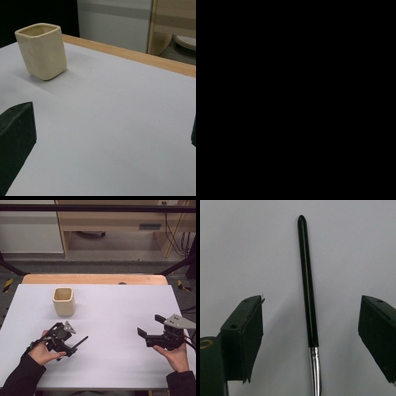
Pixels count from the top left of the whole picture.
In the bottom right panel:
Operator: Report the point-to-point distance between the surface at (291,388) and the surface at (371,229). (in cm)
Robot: 13.7 cm
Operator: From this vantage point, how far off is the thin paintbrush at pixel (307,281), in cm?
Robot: 14.0 cm
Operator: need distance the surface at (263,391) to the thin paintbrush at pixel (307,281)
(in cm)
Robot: 8.7 cm
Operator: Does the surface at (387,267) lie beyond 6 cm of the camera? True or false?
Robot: True
